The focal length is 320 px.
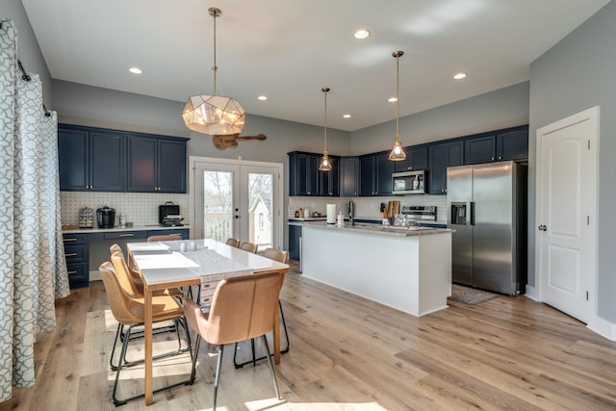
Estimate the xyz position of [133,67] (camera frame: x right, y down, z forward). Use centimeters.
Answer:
(-241, -190, 440)

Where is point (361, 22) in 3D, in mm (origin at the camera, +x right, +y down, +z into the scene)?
(550, -1884, 3289)

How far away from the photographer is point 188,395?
2125 millimetres

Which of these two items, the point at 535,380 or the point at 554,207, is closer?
the point at 535,380

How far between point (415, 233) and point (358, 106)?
3.39 metres

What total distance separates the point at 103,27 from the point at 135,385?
3.51 meters

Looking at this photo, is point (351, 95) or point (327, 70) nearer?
point (327, 70)

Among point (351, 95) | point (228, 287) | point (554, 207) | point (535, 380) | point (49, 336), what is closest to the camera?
point (228, 287)

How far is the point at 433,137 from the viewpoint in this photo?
6.30 meters

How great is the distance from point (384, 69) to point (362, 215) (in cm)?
408

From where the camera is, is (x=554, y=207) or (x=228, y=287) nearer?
(x=228, y=287)

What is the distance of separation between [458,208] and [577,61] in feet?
7.55

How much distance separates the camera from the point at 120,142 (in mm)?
5117

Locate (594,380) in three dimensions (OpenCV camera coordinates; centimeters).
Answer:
(204, 125, 228)

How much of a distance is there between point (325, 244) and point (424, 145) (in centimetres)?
286

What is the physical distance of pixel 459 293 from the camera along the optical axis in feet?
14.8

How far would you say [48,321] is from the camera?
3133 mm

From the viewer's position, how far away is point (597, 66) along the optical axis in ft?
10.5

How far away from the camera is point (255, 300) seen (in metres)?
1.96

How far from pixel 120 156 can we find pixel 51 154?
1030 millimetres

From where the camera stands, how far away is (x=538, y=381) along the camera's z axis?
2258 millimetres

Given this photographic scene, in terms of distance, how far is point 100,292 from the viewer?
4.52 meters

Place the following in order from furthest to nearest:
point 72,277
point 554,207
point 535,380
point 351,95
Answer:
point 351,95 > point 72,277 > point 554,207 > point 535,380
